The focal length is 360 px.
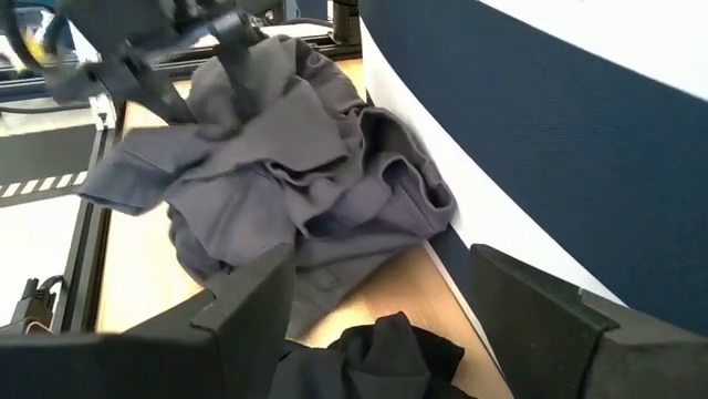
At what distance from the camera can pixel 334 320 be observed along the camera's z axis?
0.877 ft

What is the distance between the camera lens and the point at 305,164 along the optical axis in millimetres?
248

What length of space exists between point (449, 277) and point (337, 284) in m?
0.090

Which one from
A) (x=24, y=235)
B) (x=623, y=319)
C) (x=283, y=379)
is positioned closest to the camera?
(x=623, y=319)

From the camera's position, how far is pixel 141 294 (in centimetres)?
28.0

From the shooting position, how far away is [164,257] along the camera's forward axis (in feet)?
1.004

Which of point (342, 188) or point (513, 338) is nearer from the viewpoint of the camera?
point (513, 338)

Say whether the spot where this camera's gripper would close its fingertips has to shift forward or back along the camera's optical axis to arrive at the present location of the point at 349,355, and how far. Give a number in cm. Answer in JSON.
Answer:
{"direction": "forward", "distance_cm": 12.6}

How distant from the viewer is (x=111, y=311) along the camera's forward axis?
0.269m

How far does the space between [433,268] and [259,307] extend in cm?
25.0

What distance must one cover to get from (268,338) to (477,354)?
215mm

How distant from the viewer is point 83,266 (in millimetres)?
296

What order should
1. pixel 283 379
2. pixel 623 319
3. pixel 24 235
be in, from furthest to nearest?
pixel 24 235 → pixel 283 379 → pixel 623 319

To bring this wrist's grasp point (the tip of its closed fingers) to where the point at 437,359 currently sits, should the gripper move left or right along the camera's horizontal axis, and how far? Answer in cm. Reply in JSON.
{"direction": "right", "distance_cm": 4.5}

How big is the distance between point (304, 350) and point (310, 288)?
4.6 centimetres

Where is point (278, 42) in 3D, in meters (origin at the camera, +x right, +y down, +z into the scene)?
(-0.061, -0.127, 0.287)

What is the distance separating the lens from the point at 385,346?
23.2 cm

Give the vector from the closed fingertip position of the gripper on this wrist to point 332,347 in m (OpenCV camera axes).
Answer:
(-0.026, 0.083, 0.140)

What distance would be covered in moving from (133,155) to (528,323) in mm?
254

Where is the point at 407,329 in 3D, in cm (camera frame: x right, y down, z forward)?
(3.5, 8.5, 23.8)

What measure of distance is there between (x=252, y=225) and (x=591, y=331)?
213 mm

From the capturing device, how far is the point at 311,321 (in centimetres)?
26.3

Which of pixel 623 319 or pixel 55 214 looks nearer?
pixel 623 319

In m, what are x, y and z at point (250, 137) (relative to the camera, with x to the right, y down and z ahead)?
(-0.073, -0.044, 0.251)

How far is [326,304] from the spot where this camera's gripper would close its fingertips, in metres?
0.176

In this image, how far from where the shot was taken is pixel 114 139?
0.418 m

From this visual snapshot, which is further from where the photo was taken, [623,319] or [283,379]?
[283,379]
